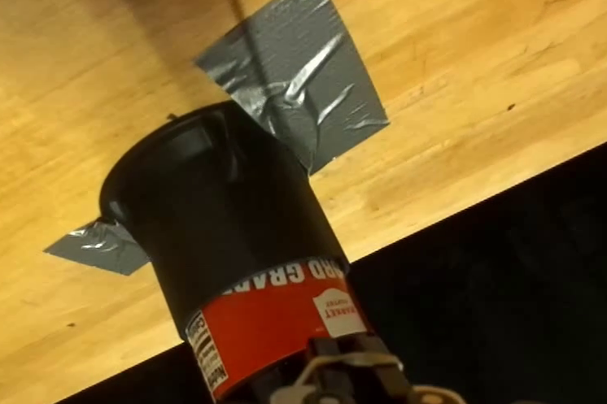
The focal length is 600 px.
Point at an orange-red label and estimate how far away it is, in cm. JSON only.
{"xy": [278, 320], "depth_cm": 22.7}
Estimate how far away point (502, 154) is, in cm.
41.4
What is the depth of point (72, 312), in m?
0.374
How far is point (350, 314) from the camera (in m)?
0.242
